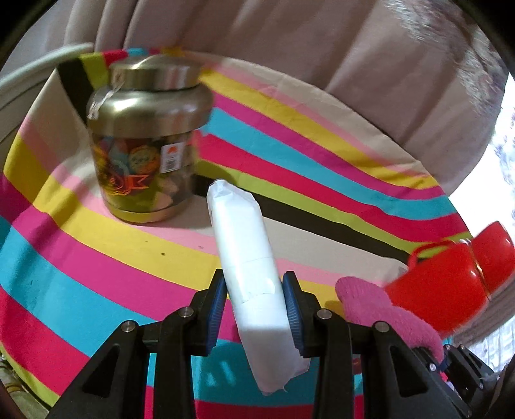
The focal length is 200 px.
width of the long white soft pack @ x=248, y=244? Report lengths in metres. It's about 0.030 m across.
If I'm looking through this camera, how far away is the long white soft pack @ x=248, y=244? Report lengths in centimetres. About 11.6 cm from the camera.
